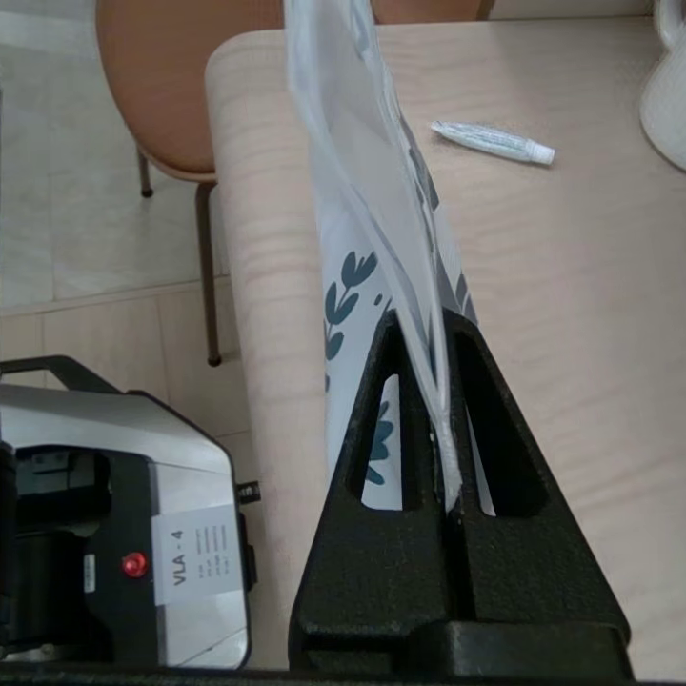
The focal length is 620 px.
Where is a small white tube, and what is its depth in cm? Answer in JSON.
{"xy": [477, 136], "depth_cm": 36.2}
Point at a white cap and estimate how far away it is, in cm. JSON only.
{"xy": [541, 153], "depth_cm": 36.1}
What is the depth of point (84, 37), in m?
1.499
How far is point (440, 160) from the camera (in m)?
0.360
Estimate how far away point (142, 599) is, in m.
0.707
